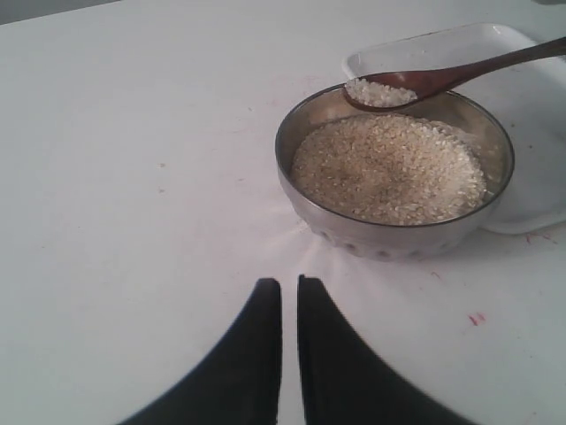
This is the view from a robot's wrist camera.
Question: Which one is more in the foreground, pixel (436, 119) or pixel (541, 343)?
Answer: Pixel (541, 343) is nearer.

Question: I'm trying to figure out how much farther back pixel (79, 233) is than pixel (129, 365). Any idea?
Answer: Pixel (79, 233) is farther by 3.5 in.

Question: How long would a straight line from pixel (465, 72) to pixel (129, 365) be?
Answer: About 13.8 in.

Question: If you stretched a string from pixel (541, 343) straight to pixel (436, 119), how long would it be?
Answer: Approximately 8.0 in.

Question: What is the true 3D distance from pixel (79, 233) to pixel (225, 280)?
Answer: 5.8 in or so.

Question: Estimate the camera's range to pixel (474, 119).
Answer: The camera is 14.9 in from pixel (474, 119).

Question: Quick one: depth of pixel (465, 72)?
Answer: 14.6 in, roughly.

